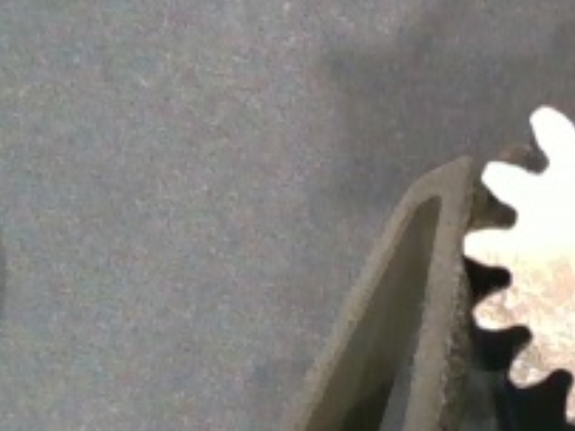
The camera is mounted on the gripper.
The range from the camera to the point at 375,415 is 0.090 m.
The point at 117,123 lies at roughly 0.137 m from the camera.
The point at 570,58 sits 0.118 m from the camera.
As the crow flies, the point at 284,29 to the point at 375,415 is 0.059 m.
